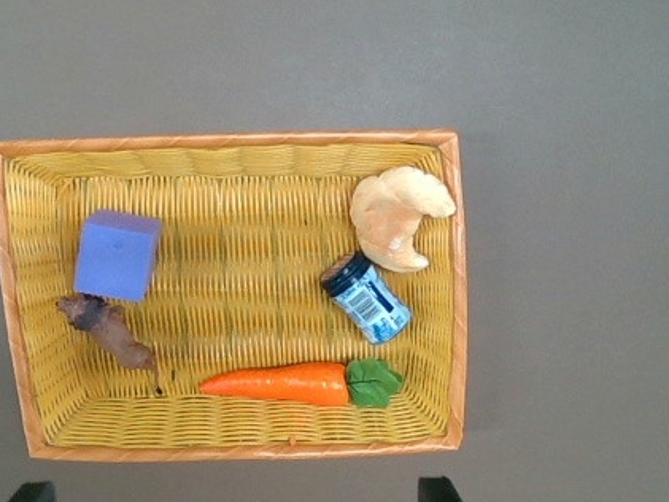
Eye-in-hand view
The surface at (3,23) and the surface at (663,382): how much farther off is the second one? Roughly is fine. Spell it out. Answer: Ten centimetres
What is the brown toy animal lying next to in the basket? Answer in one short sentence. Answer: The brown toy animal is next to the purple block.
distance from camera to the yellow tray near (229,143)? Roughly is fine. Spell it out. Answer: Fifty centimetres
Camera distance of the surface at (43,19)? Roughly is fine. Spell it out. Answer: Fifty-three centimetres
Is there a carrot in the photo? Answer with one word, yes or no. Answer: Yes
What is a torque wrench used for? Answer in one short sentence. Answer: A torque wrench is used to tighten a bolt or nut to a set torque.
Tell me how far into the scene the surface at (482,3) sits, measured from the camera. Roughly is fine. Spell it out. Answer: Fifty-seven centimetres
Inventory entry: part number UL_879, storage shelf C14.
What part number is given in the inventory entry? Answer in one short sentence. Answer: The part number is UL_879.
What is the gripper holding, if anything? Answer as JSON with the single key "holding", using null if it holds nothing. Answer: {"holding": null}
